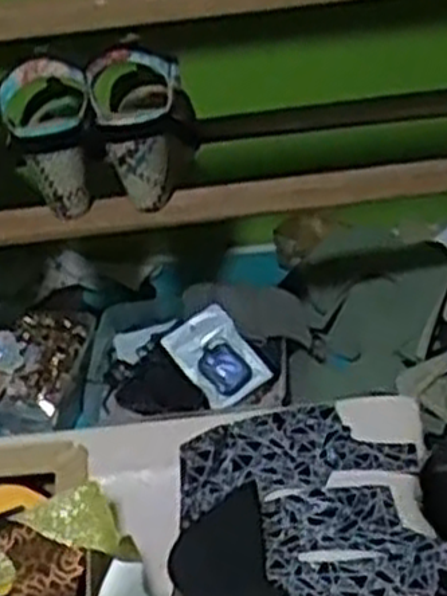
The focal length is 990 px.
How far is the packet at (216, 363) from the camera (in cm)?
99.5
